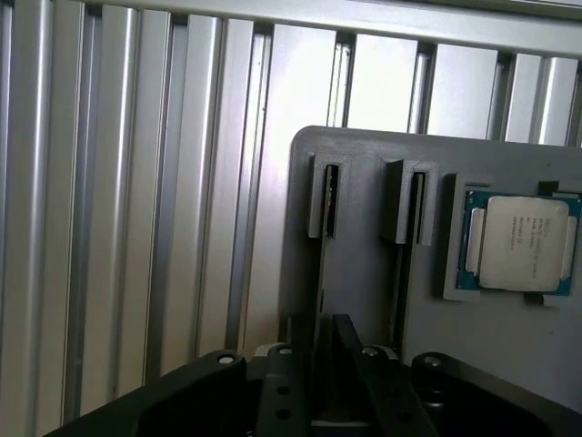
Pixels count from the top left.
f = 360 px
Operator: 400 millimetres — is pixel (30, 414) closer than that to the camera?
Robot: Yes.
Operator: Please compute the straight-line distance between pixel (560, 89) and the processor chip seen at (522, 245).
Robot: 85 millimetres.
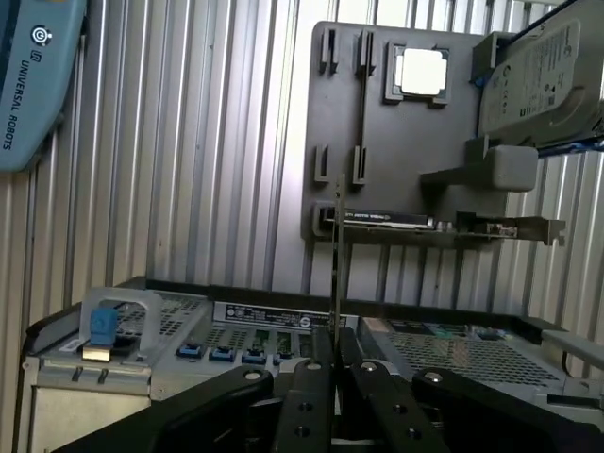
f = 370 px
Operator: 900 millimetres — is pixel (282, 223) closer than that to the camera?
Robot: Yes.
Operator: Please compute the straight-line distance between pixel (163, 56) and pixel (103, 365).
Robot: 292 millimetres.
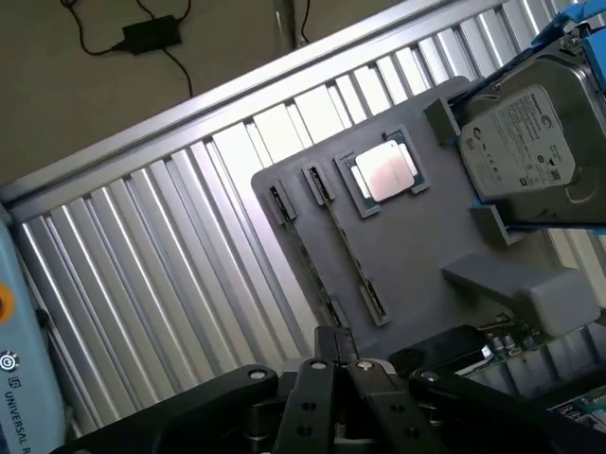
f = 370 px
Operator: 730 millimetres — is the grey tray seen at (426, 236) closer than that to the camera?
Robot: Yes.
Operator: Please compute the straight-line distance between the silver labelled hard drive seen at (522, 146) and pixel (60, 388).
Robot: 425 millimetres.
